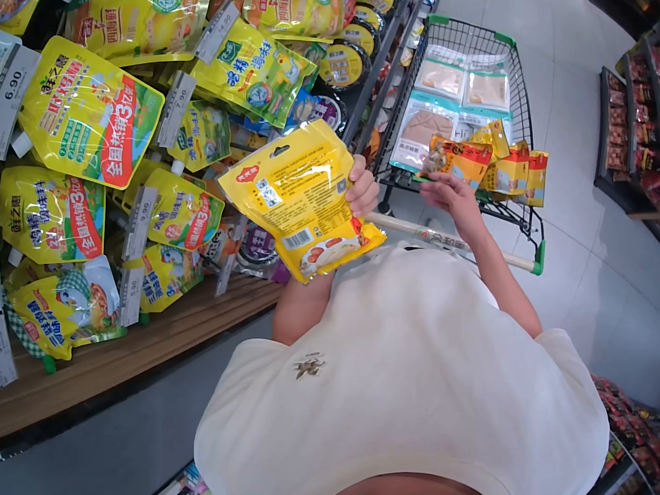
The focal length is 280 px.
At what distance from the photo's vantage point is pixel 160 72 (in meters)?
0.350

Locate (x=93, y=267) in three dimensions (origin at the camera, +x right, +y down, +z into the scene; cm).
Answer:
(-32.4, 2.7, 27.6)

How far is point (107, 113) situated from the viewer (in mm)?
186

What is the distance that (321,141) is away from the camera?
1.103ft

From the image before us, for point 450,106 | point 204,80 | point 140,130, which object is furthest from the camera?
point 450,106

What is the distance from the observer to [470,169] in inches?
28.54

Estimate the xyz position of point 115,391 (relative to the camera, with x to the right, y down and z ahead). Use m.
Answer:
(-0.327, 0.222, 0.285)

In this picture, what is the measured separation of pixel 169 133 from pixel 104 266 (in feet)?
0.670

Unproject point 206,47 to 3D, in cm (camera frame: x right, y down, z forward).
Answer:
(-15.8, -26.4, 26.6)

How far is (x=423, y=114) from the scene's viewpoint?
87.7 centimetres

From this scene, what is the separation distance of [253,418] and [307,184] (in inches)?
10.88

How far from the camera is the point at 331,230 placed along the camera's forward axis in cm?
38.0

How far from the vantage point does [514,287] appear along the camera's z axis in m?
0.400

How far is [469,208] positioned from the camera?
1.503 ft

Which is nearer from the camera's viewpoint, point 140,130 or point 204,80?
point 140,130

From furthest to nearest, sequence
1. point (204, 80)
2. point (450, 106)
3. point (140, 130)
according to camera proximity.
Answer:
1. point (450, 106)
2. point (204, 80)
3. point (140, 130)

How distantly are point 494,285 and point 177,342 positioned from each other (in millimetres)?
598

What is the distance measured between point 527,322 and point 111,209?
30.20 inches

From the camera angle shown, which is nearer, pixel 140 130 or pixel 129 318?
pixel 140 130

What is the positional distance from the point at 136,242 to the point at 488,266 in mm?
556

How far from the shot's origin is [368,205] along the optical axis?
1.284 feet

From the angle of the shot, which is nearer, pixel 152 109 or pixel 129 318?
pixel 152 109

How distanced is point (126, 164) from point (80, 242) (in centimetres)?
14.5
